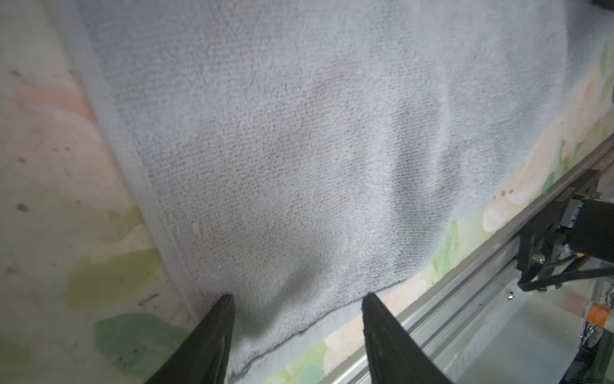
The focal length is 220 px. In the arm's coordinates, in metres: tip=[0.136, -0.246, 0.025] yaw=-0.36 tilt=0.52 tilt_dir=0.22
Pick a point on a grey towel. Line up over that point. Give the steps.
Grey towel: pixel (310, 130)
Where the gripper would land: (284, 289)
Error right in the picture ≈ 0.009 m
Error up in the picture ≈ 0.072 m
Picture right, in the arm's axes = (cos(yaw), sin(yaw)) = (cos(-0.36), sin(-0.36)) = (0.936, -0.352)
Picture up, in the arm's axes = (-sin(yaw), cos(yaw)) = (0.352, 0.936)
Move = error right * picture right + error up * picture up = 0.009 * (0.936, -0.352) + 0.072 * (0.352, 0.936) = (0.034, 0.064) m
New position = tip + move = (0.136, -0.246) + (0.034, 0.064) = (0.170, -0.182) m
Length of the move = sqrt(0.034^2 + 0.064^2) = 0.072 m
Lined up already (within 0.02 m)? 0.072 >= 0.02, so no
